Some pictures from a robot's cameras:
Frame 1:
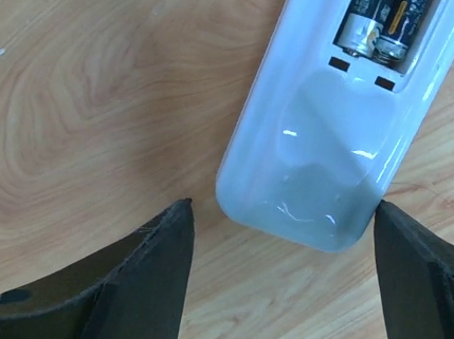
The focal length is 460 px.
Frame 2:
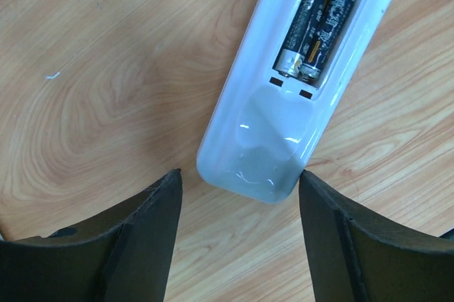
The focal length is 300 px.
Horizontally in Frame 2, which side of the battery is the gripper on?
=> Left
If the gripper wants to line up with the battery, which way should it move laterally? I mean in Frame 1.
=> Right
